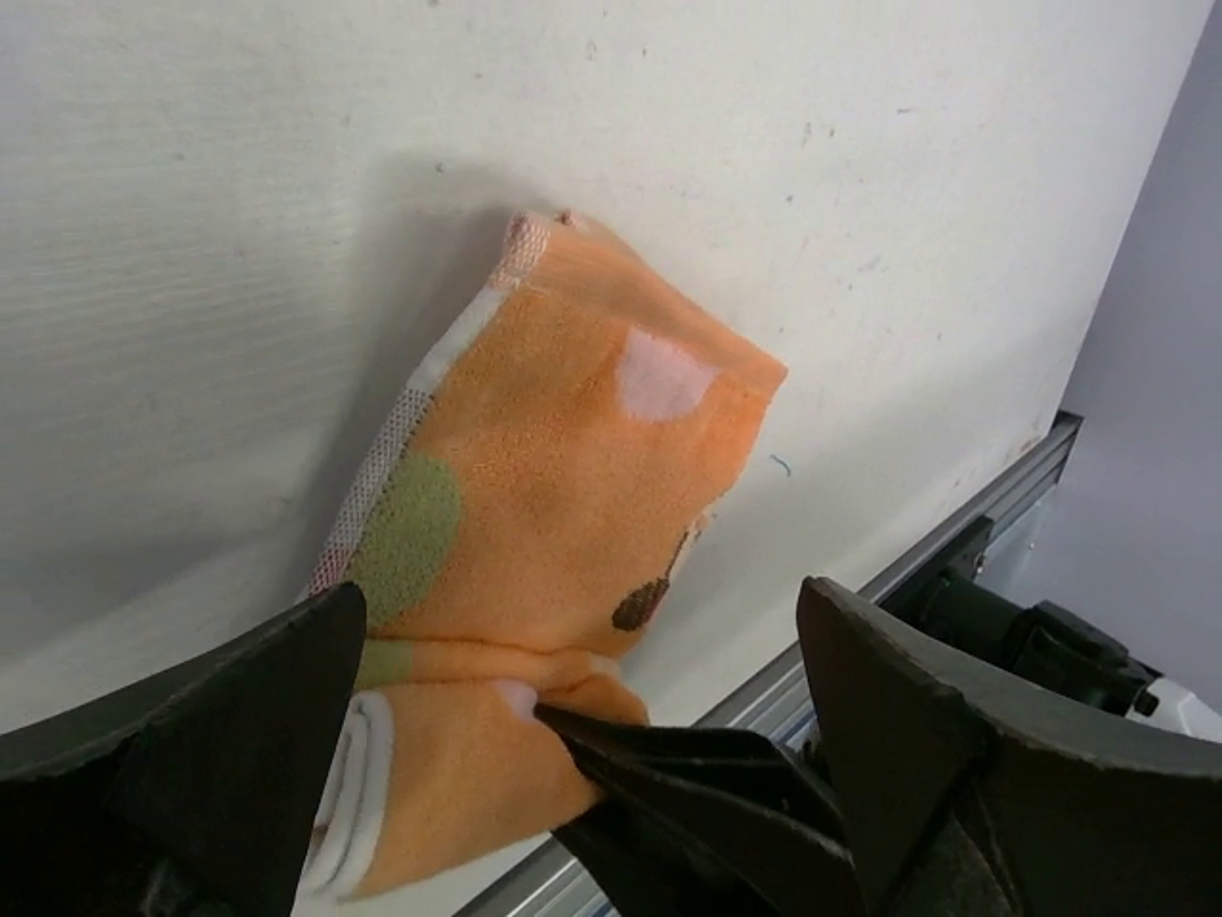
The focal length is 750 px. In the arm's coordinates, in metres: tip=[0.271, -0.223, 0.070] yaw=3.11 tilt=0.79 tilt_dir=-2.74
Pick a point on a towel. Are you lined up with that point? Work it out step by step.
Towel: pixel (548, 467)
Going straight down, the gripper lands at: (457, 494)
Offset right in the image ≈ 0.026 m
Offset up in the image ≈ -0.002 m
Image right, in the arm's axes = (cos(yaw), sin(yaw)) = (cos(3.11), sin(3.11)) = (-1.000, 0.032)
Image up, in the arm's axes = (-sin(yaw), cos(yaw)) = (-0.032, -1.000)
Move = offset right × image right + offset up × image up = 0.026 × (-1.000, 0.032) + (-0.002) × (-0.032, -1.000) = (-0.026, 0.003) m
Goal = tip + move = (0.271, -0.223) + (-0.026, 0.003) = (0.245, -0.220) m
Distance to move = √((-0.026)² + 0.003²) = 0.026 m
Lined up (within 0.02 m)? 0.026 ≥ 0.02, so no
